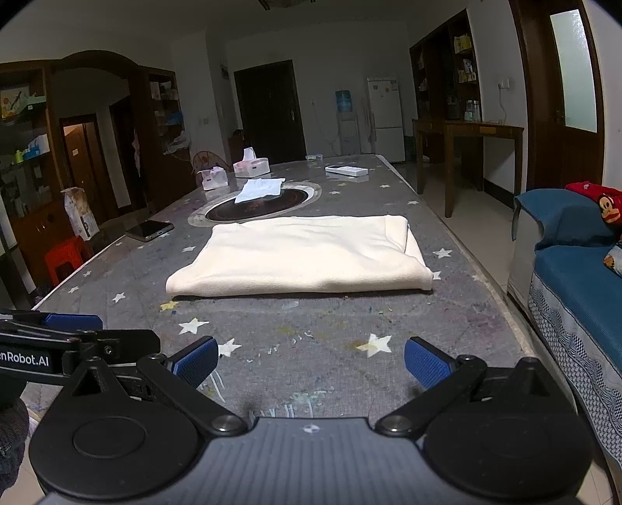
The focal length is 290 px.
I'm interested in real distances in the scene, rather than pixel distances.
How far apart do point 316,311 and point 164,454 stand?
0.725 feet

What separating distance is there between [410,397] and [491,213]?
2579mm

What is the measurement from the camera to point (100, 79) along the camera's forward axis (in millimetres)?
2755

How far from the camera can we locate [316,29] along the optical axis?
3662 millimetres

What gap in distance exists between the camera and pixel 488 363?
172 mm

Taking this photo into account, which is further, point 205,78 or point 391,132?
point 391,132

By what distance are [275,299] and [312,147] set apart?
5004 millimetres

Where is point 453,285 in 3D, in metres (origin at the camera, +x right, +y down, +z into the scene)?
(0.141, 0.016, 0.261)

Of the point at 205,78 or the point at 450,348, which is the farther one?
the point at 205,78

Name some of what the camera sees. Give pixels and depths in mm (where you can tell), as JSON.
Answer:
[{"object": "water dispenser", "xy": [344, 119]}, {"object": "tabletop", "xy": [319, 342], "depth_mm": 224}]

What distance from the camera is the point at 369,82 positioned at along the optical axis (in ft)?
12.423

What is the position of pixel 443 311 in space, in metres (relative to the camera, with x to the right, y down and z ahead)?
(0.115, 0.037, 0.231)

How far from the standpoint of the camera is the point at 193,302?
30.1 centimetres

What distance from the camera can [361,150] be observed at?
15.397 feet

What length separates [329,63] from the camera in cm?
400.6

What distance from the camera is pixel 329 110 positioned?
4450 mm

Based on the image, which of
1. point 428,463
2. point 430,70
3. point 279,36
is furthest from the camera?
point 279,36

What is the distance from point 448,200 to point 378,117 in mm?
2685
